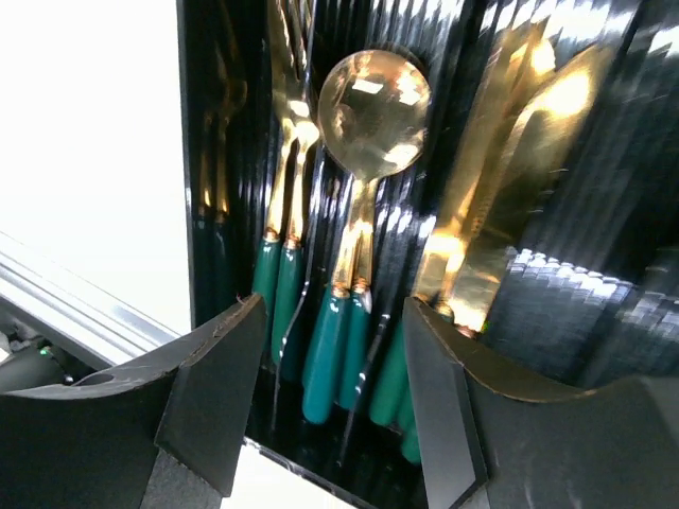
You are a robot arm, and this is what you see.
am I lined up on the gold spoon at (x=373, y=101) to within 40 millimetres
No

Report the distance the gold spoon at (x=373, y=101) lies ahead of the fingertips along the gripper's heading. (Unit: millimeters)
46

